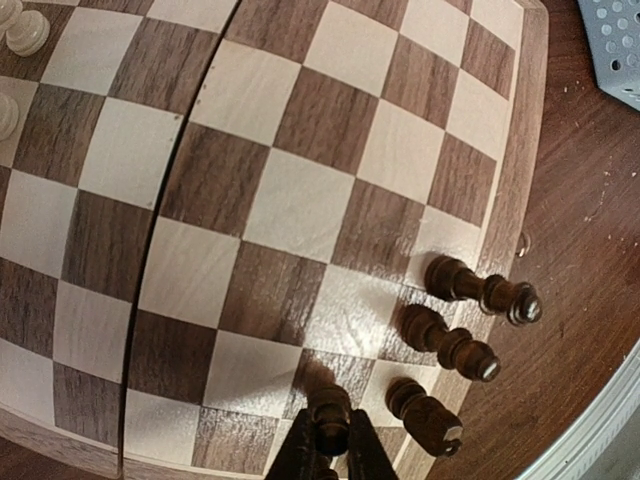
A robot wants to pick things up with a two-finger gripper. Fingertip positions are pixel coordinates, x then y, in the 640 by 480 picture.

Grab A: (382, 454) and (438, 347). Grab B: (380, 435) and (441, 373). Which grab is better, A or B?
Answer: B

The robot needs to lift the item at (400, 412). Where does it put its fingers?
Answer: [[345, 415], [463, 388]]

